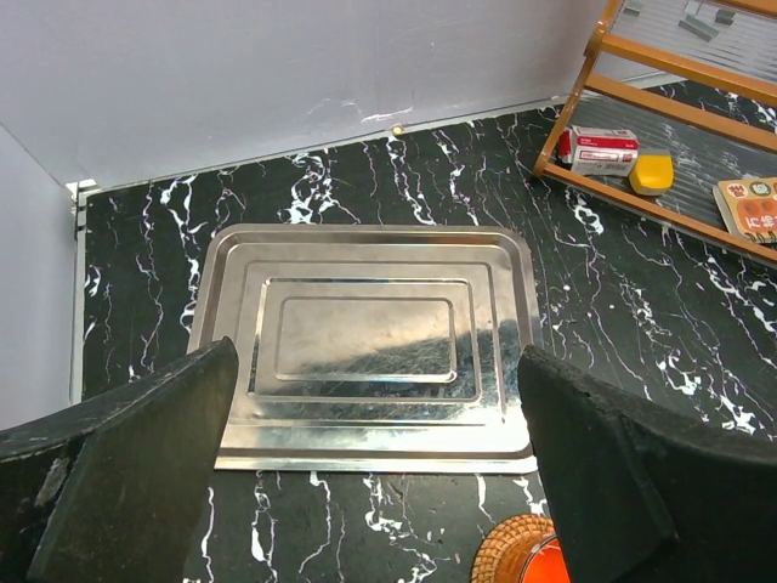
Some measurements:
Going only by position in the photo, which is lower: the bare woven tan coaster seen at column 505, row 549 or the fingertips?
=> The bare woven tan coaster seen at column 505, row 549 is lower in the photo.
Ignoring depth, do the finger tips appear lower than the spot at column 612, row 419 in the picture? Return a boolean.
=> False.
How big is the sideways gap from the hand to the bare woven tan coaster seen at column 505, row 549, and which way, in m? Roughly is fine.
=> Something like 0.11 m to the right.
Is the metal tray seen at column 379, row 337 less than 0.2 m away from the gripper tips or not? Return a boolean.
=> false
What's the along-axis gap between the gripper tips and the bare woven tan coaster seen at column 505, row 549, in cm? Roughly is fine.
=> The bare woven tan coaster seen at column 505, row 549 is 1 cm ahead.
